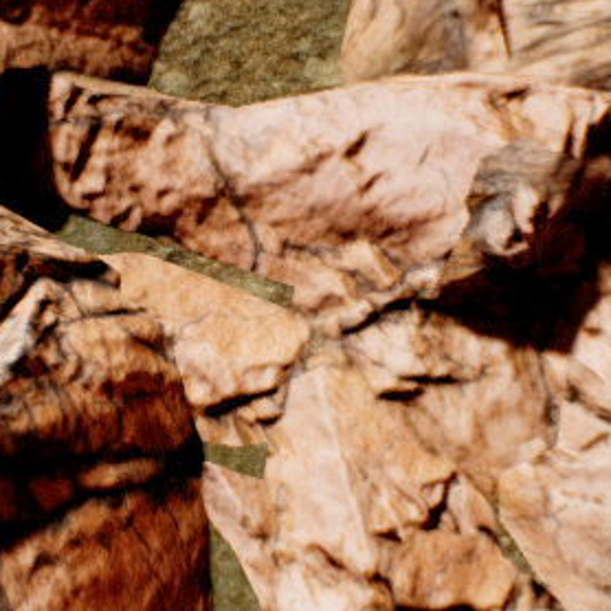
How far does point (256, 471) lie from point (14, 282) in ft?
21.6

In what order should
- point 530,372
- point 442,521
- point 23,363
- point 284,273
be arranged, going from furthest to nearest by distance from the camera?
point 284,273
point 530,372
point 442,521
point 23,363

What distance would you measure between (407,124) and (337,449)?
7397 mm

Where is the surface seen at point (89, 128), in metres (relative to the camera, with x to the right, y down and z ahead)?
(-5.69, -4.61, 17.39)

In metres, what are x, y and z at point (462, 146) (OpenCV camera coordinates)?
(3.27, -3.51, 15.83)

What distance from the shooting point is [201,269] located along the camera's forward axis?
56.9 ft

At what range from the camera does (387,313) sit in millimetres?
15919

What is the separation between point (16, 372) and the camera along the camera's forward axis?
483 inches

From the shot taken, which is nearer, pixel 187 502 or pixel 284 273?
pixel 187 502

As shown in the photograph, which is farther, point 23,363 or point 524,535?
point 524,535

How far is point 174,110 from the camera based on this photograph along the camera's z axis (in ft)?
57.7

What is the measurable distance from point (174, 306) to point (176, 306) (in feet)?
0.18

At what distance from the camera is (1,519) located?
11193 mm

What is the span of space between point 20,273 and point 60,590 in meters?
6.28

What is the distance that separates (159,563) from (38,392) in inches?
161

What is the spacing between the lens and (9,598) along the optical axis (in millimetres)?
10871

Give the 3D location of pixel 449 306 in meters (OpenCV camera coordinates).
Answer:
(2.95, -0.02, 15.90)

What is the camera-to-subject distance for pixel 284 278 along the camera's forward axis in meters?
17.1

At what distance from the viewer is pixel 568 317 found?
1578 cm

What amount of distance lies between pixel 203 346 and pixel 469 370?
228 inches

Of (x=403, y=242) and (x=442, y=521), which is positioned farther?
(x=403, y=242)

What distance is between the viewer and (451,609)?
45.2 ft

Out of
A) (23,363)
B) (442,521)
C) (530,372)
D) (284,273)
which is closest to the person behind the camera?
(23,363)
